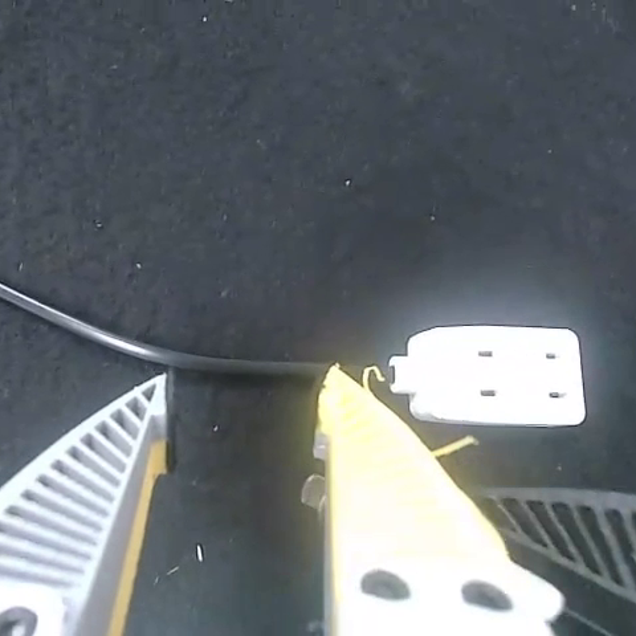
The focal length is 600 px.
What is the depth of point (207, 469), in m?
0.178
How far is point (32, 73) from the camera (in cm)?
20.5
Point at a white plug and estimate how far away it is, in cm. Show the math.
Pixel: (513, 376)
Edges: (392, 376), (582, 376)
Apparent size = 582 - 392 = 190 px
True size ≈ 5.6 cm
Depth = focal length · true size / apparent size = 600 · 5.6 / 190 = 17.7 cm
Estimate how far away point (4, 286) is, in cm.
18.3
